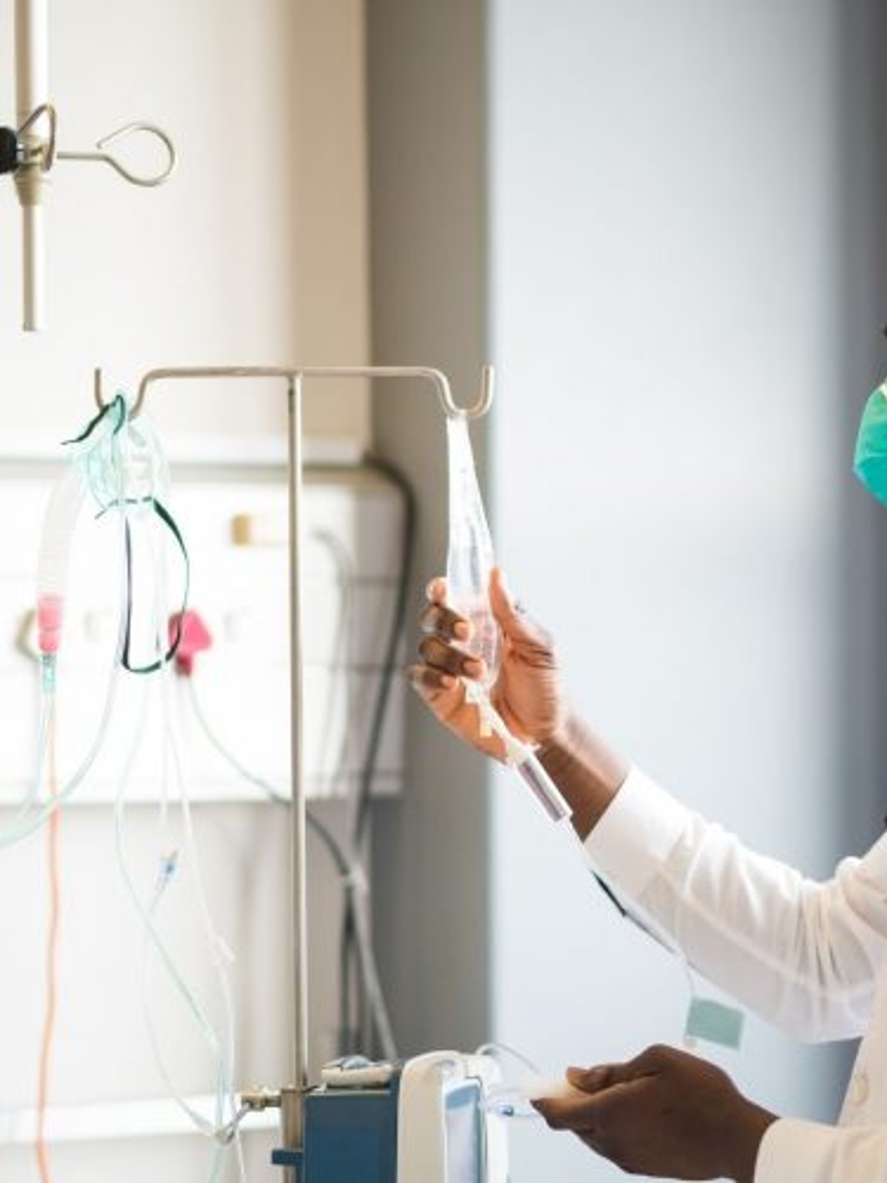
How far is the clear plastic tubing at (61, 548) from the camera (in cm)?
219.7
